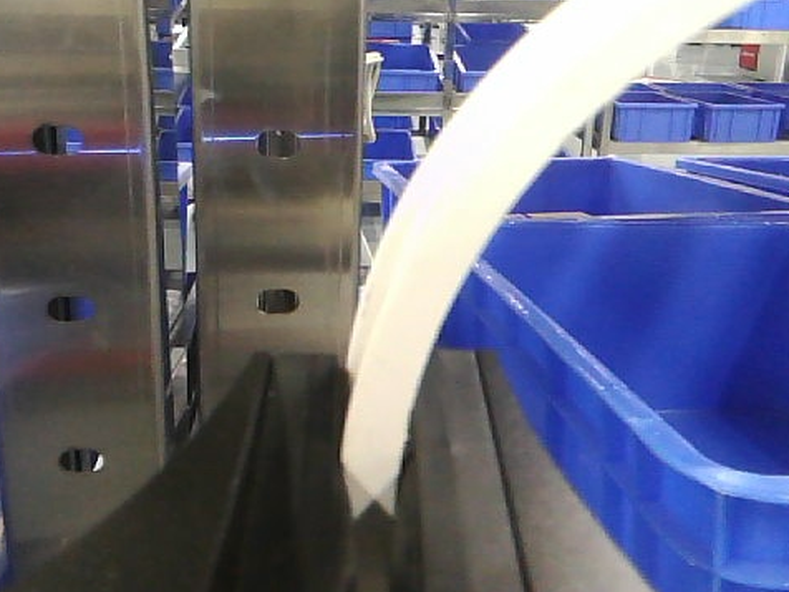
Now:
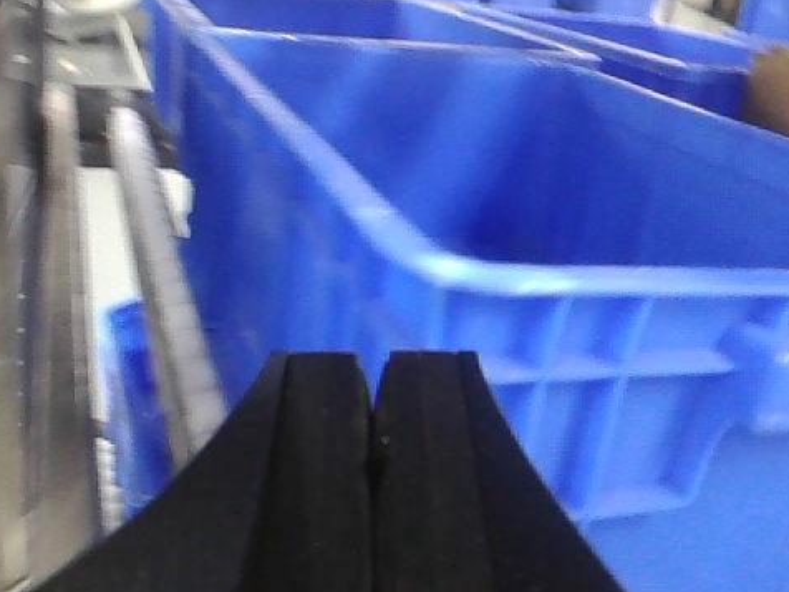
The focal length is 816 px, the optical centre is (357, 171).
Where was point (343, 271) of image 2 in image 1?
[613, 471]
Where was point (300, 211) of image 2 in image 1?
[561, 408]
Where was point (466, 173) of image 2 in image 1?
[709, 341]
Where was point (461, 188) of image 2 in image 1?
[705, 356]
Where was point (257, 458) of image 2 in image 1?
on the gripper
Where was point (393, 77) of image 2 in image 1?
[622, 251]
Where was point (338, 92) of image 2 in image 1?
[570, 270]
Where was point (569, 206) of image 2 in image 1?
out of view
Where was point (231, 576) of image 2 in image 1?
on the gripper
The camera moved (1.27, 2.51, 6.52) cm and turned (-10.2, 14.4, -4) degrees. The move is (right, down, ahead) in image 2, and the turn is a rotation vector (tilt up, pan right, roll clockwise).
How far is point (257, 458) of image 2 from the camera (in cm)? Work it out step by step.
Match in image 1: it moves with the camera, so can't triangulate
Depth ~ 8.8 cm
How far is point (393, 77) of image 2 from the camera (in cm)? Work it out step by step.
Match in image 1: (622, 251)
Lens distortion: small
Without the rotation = (622, 251) rotated by (10.2, -14.4, 4) degrees = (407, 115)
Parallax in y = 115 - 77 = 38 px
Pixels from centre = 115 - 171 = -56 px
Depth = (focal length * move down - pixels from centre * move ahead) / parallax = (816 * 2.51 - (-56) * 6.52) / 38 = (2048.16 - (-365.12)) / 38 = 2413.28 / 38 = 63.5 cm
